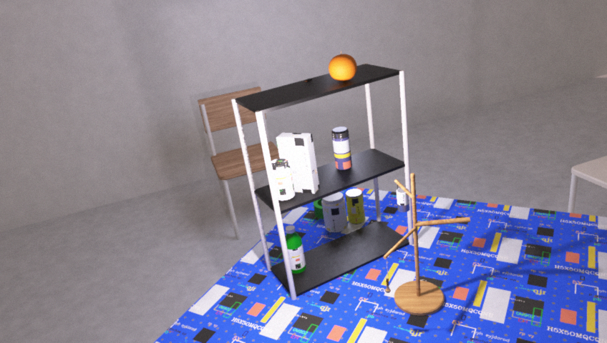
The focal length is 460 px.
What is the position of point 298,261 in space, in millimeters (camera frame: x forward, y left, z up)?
(1499, 18, -295)

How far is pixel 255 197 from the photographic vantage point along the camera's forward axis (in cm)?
145.2

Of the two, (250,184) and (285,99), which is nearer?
(285,99)

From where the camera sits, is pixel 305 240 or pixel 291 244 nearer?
pixel 291 244

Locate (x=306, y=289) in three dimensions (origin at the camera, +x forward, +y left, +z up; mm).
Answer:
(1438, -8, -368)

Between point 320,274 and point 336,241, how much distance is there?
0.19m

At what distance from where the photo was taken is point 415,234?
1241 millimetres

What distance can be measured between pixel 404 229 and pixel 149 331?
1.42m

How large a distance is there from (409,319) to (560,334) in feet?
1.22

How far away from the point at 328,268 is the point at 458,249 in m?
0.44

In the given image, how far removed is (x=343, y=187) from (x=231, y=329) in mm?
529

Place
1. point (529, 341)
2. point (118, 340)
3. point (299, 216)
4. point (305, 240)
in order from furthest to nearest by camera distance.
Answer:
point (118, 340) → point (299, 216) → point (305, 240) → point (529, 341)

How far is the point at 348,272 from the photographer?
149.5 cm

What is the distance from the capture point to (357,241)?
163.3cm

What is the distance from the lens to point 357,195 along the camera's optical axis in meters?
1.71

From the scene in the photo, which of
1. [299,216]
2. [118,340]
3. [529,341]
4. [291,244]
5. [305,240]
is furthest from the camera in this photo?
[118,340]

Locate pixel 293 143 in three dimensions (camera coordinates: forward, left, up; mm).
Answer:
(1318, 28, 79)

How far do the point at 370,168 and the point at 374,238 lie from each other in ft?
0.99

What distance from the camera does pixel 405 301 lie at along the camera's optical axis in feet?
4.32

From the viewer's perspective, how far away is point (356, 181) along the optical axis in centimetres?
139.7

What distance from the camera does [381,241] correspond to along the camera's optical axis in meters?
1.61

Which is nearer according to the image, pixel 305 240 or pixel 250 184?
pixel 250 184

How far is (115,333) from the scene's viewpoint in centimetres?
232.4
